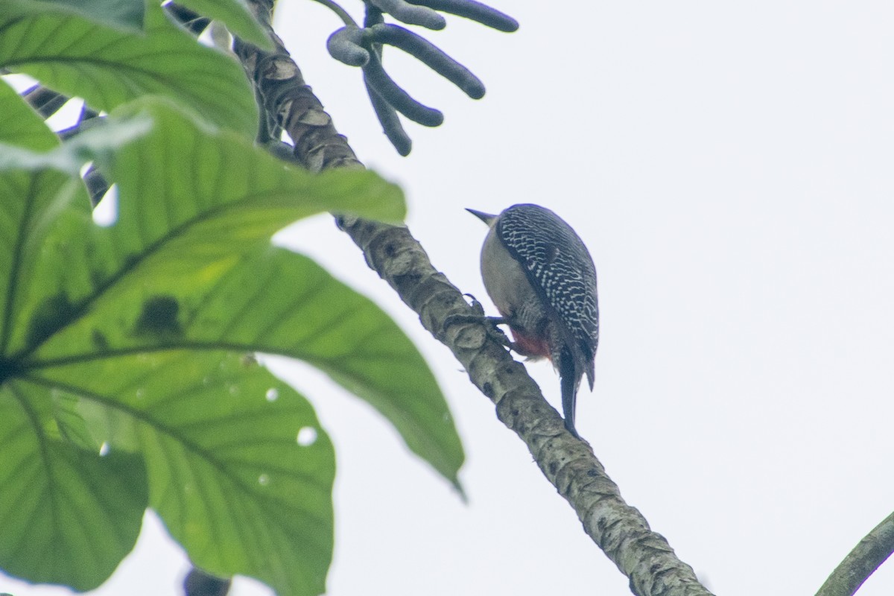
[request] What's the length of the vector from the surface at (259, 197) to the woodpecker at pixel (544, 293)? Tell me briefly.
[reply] Somewhere around 50.3 cm.
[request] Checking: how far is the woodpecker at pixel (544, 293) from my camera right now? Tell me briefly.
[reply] Around 87.5 cm.
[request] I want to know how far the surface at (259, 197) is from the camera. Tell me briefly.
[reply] Roughly 38.5 cm from the viewpoint.
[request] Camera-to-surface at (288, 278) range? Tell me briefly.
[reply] Looks like 39.5 cm.
